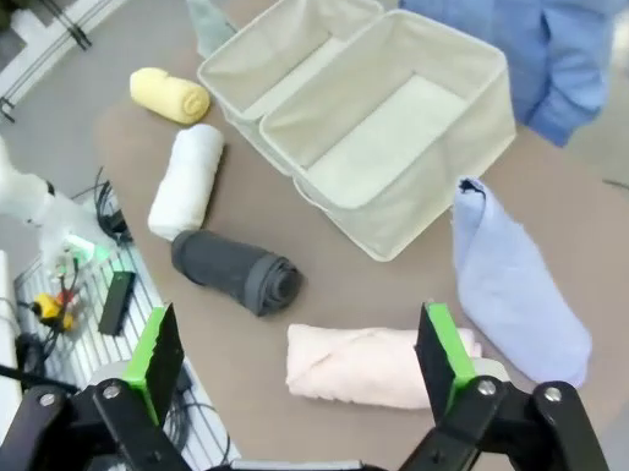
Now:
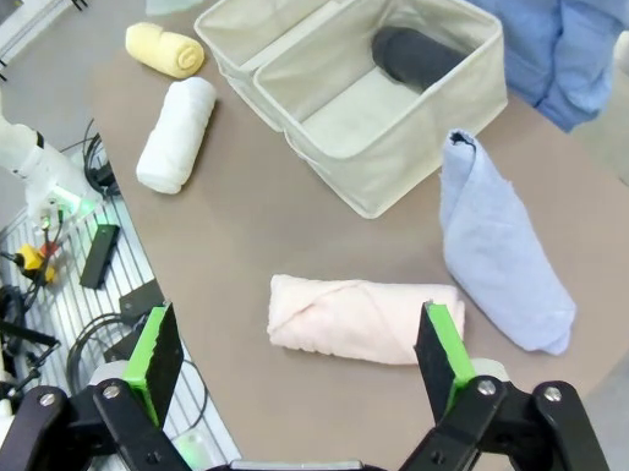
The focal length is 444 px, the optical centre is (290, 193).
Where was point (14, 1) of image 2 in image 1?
[18, 43]
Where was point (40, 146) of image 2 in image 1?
[52, 194]
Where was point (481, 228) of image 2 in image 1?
[494, 272]
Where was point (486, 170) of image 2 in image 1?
[497, 216]
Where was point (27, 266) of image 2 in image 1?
[45, 314]
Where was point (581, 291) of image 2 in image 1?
[598, 322]
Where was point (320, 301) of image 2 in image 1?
[337, 351]
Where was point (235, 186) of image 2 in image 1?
[247, 233]
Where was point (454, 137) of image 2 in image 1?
[463, 185]
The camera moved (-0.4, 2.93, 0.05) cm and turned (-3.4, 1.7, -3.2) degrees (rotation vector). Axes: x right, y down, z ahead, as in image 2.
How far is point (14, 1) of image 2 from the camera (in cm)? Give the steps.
Match in image 1: (18, 43)
Lens distortion: too large to triangulate
Depth ≈ 339.8 cm
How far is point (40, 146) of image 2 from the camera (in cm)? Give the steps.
Match in image 1: (52, 194)
Lens distortion: too large to triangulate
Depth ≈ 91.6 cm
